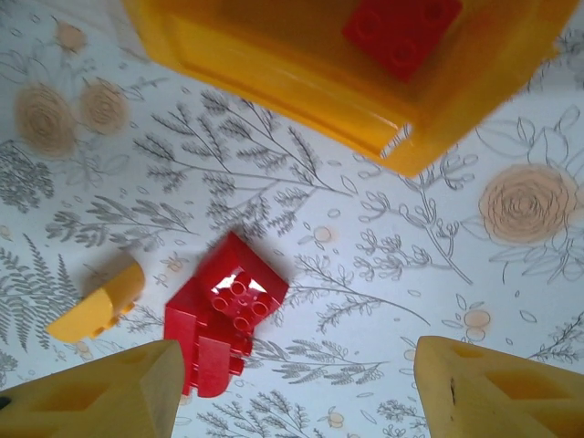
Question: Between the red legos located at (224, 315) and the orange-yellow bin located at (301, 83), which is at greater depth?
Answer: Probably the red legos.

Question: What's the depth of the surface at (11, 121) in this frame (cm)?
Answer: The depth is 21.0 centimeters.

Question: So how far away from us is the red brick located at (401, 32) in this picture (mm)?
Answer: It's roughly 129 millimeters from the lens.

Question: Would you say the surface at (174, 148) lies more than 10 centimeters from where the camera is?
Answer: yes

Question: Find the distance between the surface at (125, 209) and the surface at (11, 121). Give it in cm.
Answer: 8.5 centimeters

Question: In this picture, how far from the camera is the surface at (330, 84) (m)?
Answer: About 0.123 meters.

